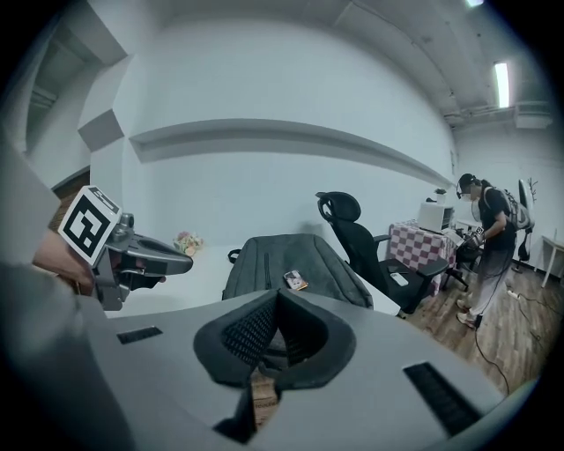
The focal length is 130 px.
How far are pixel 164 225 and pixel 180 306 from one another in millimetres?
752

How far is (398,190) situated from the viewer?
121.5 cm

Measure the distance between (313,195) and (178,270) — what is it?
942mm

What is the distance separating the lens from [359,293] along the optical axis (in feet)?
0.81

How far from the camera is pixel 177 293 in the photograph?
0.31 meters

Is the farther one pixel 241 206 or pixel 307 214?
pixel 307 214

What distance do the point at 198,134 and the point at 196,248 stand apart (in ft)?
2.41

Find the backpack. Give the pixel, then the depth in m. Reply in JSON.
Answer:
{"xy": [283, 265], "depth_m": 0.404}

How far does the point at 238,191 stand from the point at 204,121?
475mm

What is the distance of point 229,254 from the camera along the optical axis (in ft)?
1.82

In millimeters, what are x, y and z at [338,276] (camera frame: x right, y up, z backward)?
(149, -136, -314)

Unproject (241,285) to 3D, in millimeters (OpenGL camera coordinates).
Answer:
(-93, -146, -288)

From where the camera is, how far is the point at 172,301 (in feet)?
0.90

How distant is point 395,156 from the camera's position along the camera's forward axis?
1.07 metres

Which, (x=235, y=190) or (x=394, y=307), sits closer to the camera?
(x=394, y=307)

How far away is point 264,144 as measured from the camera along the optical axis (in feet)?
2.69

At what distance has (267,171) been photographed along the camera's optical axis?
2.826 ft

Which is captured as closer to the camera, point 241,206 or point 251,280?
point 251,280
